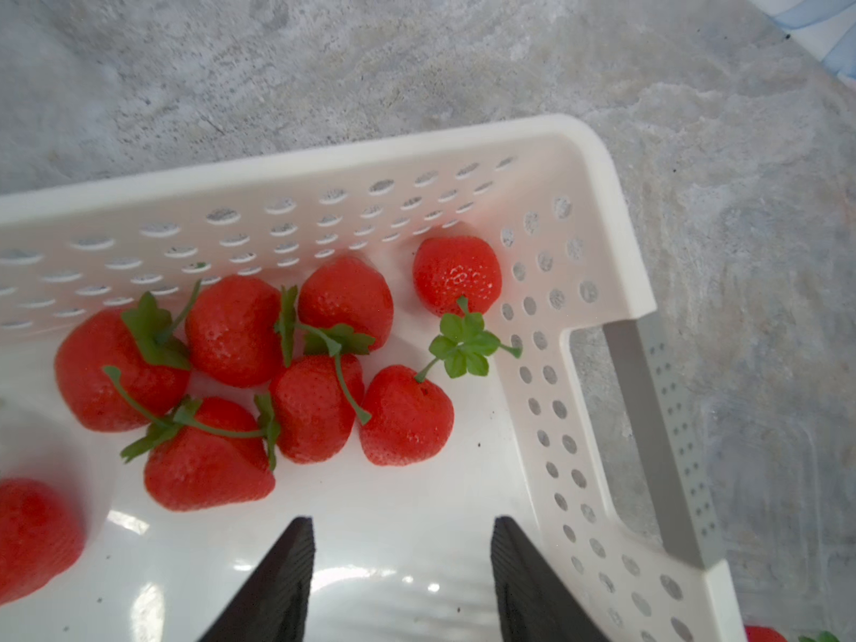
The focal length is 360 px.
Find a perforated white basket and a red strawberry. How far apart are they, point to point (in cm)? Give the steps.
Perforated white basket: pixel (18, 264), depth ≈ 8.7 cm
Red strawberry: pixel (407, 431), depth ≈ 13.7 cm
Offset in the image plane ≈ 10.9 cm
Depth offset = 13.7 - 8.7 = 5.0 cm
Straight-line distance = sqrt(offset in the image plane^2 + depth offset^2) = sqrt(10.9^2 + 5.0^2) = 12.0 cm
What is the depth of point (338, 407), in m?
0.133
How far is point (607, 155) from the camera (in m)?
0.116
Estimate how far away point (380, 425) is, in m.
0.136
